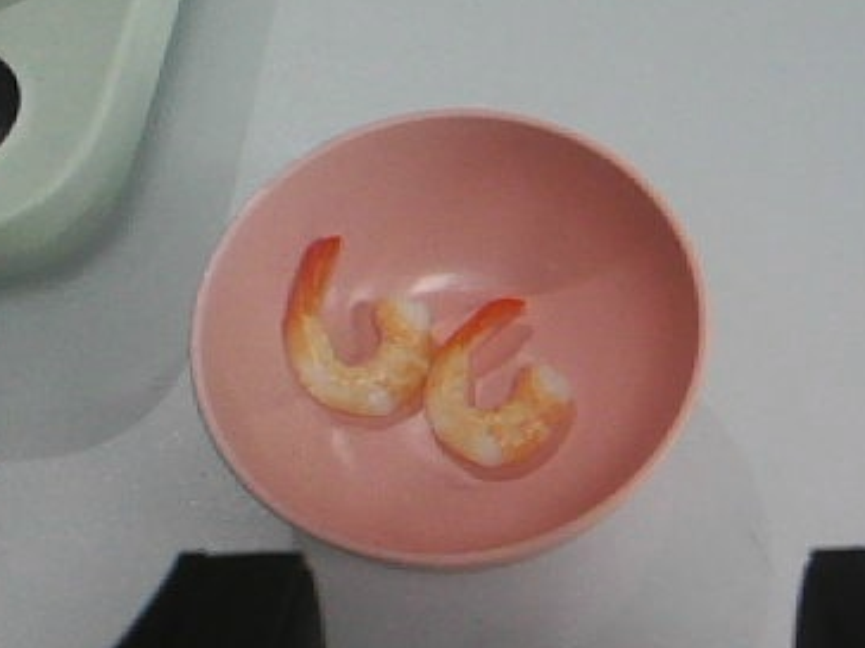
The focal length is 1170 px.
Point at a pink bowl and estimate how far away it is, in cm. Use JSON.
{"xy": [457, 207], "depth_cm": 35.1}
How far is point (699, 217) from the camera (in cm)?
39.0
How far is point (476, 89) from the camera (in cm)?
41.8
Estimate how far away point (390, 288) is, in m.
0.357
